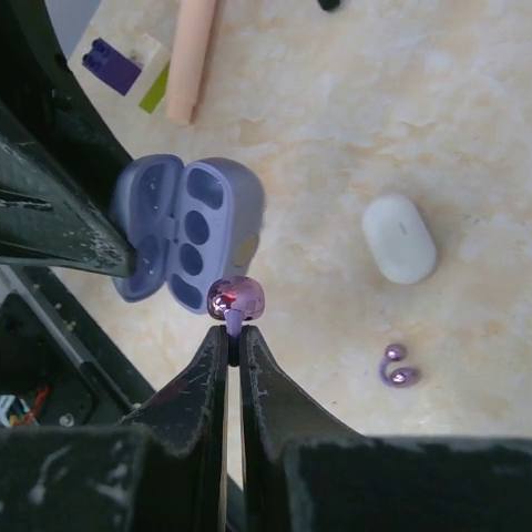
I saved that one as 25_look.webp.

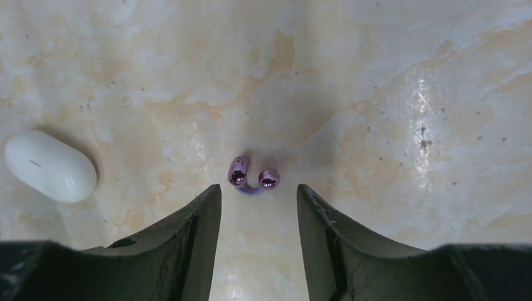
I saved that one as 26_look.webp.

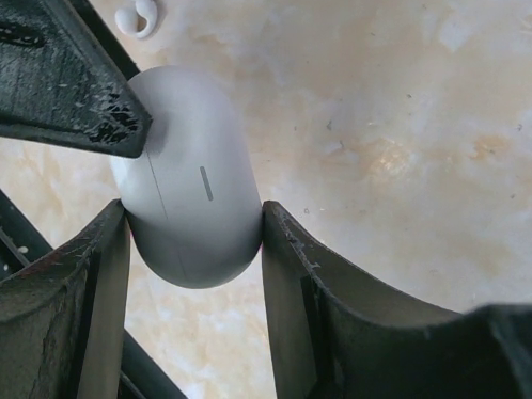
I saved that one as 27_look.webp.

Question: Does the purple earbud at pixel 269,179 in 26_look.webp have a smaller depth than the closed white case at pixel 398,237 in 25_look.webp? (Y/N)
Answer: Y.

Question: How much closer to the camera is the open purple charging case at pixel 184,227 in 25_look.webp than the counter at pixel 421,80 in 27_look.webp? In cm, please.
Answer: 4.0

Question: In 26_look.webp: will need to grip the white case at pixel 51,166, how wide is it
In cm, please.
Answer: 3.7

